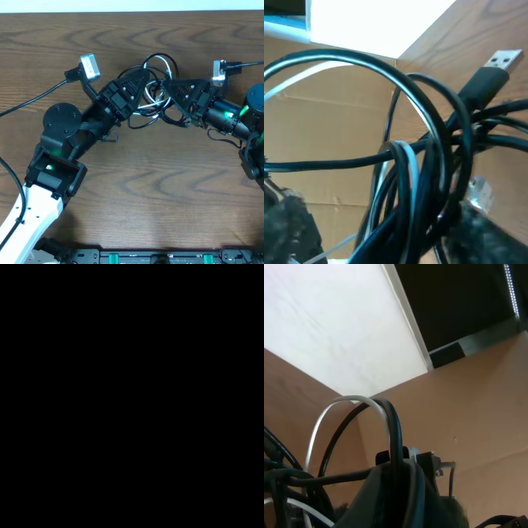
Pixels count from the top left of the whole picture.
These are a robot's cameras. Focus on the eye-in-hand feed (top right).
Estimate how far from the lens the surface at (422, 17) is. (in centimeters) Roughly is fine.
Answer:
The camera is 70cm from the surface at (422, 17).
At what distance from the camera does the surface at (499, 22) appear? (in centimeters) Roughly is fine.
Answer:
Around 46cm.
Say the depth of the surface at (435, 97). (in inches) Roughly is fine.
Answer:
Looks like 26in.
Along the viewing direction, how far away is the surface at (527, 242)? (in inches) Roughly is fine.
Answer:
Roughly 14in.
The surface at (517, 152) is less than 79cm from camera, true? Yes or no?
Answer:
Yes
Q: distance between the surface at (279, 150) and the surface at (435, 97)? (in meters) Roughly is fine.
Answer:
0.57m
